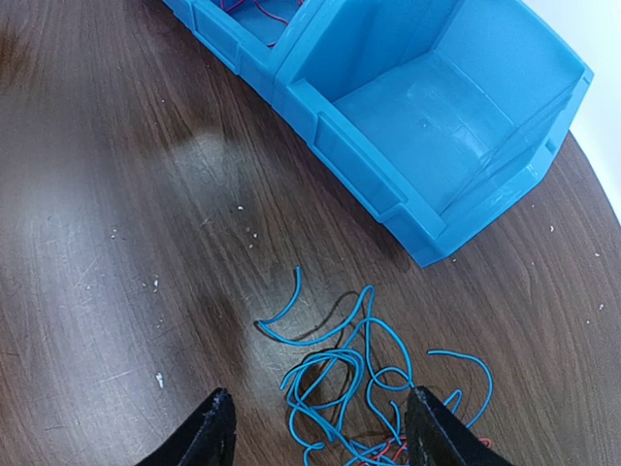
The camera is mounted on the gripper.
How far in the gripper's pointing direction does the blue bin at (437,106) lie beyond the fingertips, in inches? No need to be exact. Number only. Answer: 10
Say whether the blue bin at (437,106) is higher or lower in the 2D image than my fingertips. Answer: higher
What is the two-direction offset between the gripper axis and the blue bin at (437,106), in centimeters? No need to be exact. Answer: right by 11; up by 8
